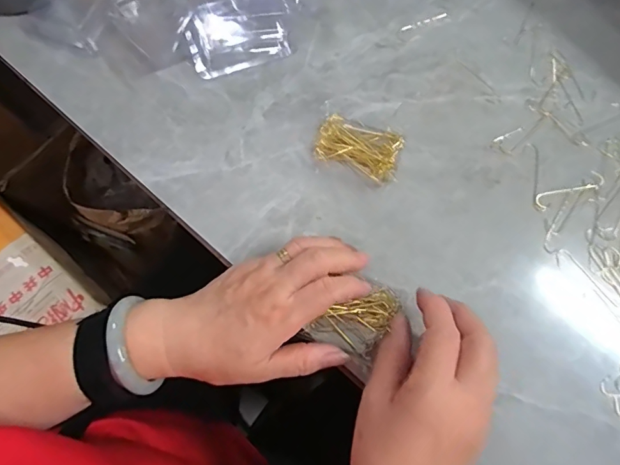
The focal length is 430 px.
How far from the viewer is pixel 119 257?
76.3 centimetres

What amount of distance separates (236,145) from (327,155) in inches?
3.16

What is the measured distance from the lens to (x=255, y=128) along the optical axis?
376 millimetres

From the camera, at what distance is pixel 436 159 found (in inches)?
14.38

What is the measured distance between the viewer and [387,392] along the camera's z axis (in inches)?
10.70

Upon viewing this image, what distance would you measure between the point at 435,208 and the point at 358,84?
135 mm

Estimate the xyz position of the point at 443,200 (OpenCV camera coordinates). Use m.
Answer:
(0.113, -0.028, 0.356)

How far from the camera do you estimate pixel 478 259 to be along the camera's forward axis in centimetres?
34.6

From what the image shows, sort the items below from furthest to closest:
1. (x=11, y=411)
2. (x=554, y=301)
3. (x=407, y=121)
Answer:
(x=407, y=121), (x=554, y=301), (x=11, y=411)

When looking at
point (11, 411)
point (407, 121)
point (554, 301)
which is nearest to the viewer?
point (11, 411)

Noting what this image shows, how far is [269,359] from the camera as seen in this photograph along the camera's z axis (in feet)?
0.967

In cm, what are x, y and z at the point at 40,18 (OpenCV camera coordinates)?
(-25.7, -20.6, 40.2)

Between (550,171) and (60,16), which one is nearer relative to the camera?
(550,171)

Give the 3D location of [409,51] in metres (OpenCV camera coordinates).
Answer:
(0.096, -0.175, 0.396)

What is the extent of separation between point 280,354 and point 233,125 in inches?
7.84

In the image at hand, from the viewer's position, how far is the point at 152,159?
0.370 m

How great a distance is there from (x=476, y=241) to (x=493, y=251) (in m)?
0.015

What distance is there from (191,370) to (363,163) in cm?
20.3

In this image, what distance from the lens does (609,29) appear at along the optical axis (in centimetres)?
40.4

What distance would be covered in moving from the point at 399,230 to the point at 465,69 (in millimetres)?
175

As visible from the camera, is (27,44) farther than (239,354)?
Yes

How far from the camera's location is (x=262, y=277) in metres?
0.302
